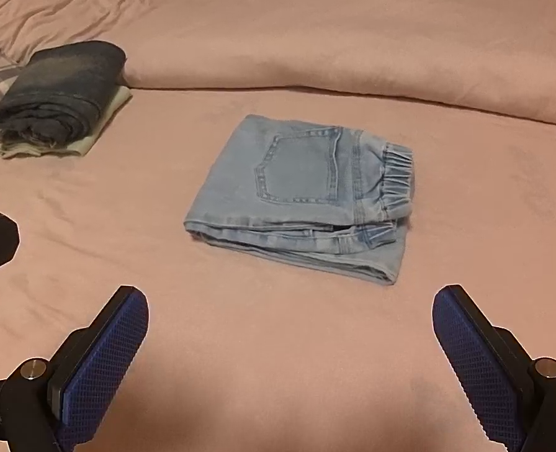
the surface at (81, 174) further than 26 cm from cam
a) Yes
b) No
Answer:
a
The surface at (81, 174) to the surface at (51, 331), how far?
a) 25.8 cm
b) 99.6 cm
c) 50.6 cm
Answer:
a
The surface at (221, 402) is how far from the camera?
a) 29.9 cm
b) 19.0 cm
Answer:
a
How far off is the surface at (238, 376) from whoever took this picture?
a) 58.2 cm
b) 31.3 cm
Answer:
b
